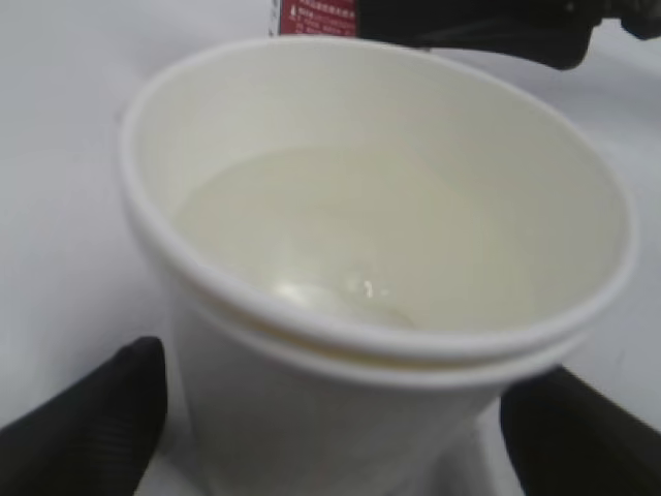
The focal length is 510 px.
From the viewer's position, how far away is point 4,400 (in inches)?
4.67

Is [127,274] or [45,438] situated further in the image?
[127,274]

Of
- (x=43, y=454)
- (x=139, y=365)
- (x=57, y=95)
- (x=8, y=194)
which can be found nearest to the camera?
(x=43, y=454)

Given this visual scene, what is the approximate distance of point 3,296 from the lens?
0.140m

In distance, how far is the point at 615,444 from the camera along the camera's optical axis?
0.079 m

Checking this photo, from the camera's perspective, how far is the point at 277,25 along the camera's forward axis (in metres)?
0.179

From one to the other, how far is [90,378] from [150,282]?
0.059 meters

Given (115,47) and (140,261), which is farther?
(115,47)

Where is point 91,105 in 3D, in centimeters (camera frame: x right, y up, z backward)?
(-10.4, 5.4, -22.3)

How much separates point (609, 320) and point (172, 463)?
0.142m

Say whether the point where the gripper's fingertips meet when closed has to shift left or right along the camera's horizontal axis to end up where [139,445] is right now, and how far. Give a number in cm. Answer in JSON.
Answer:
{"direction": "left", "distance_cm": 4.1}

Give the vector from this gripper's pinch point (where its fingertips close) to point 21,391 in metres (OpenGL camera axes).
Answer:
(-0.075, -0.006, 0.000)

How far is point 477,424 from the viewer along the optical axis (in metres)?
0.133

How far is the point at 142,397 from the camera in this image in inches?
4.08

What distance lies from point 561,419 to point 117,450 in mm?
82

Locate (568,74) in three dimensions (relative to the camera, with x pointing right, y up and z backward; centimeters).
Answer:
(16.4, 10.8, -35.3)

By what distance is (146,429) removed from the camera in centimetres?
10.7

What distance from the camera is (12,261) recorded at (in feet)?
0.491

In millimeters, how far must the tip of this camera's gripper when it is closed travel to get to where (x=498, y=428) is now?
48

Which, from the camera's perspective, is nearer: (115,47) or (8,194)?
(8,194)

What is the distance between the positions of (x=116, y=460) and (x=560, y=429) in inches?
3.24

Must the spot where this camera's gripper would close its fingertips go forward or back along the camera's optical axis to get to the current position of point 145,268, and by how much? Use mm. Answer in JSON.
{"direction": "forward", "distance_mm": 35}

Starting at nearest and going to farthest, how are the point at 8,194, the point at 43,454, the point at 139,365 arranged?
the point at 43,454
the point at 139,365
the point at 8,194

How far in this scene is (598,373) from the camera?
0.503ft

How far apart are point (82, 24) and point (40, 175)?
14.7 centimetres

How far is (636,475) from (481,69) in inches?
11.95

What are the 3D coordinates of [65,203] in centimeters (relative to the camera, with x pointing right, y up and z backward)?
(-8.9, 0.9, -17.2)
